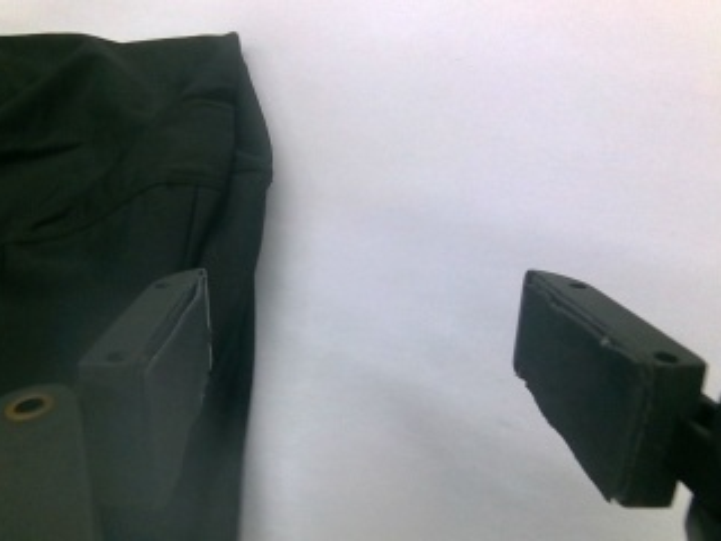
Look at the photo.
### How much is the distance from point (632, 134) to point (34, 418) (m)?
0.234

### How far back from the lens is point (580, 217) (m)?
0.189

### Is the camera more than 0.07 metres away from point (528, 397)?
Yes.

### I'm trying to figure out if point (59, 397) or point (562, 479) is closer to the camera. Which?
point (59, 397)

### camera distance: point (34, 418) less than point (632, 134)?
Yes.

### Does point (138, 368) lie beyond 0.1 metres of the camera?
No.

